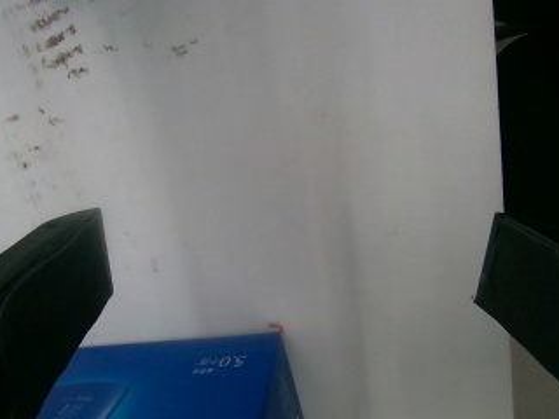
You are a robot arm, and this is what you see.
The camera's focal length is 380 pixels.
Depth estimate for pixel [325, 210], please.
0.235 metres
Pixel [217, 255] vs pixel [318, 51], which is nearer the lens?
pixel [318, 51]
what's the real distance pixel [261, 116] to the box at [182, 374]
0.169 metres
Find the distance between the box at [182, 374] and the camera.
0.238 metres
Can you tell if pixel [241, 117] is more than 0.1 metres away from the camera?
yep
